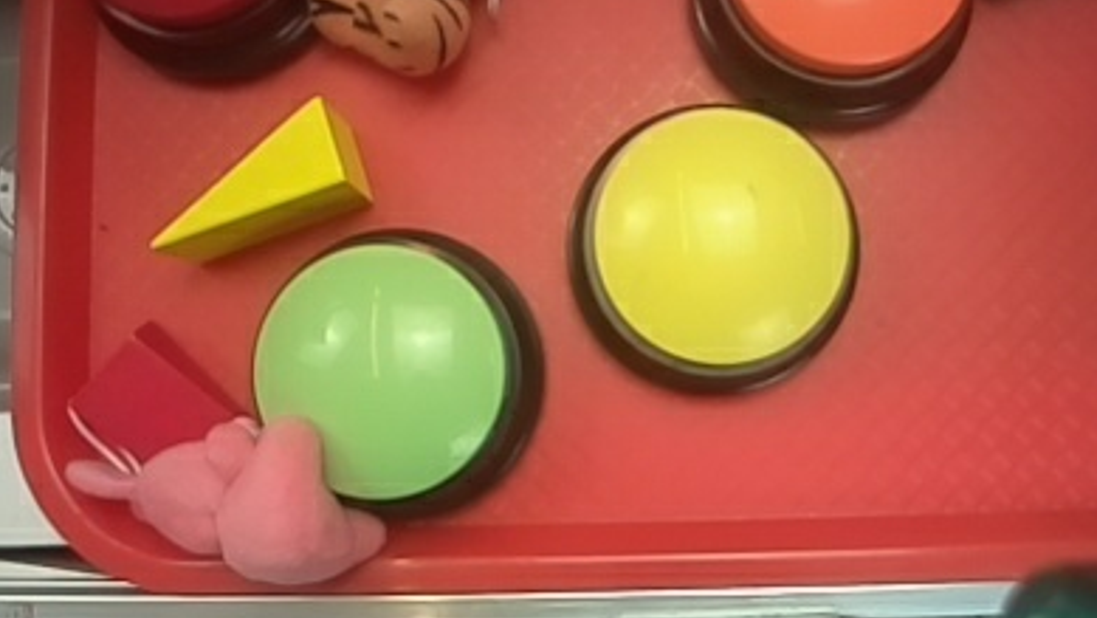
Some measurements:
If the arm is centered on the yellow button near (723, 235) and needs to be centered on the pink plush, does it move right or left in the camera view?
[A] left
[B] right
A
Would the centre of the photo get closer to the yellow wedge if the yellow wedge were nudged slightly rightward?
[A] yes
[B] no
A
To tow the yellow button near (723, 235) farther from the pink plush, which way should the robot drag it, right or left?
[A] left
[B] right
B
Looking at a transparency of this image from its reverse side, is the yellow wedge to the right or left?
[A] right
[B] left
A
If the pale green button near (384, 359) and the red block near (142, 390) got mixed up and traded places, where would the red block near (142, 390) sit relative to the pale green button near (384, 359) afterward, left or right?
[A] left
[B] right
B
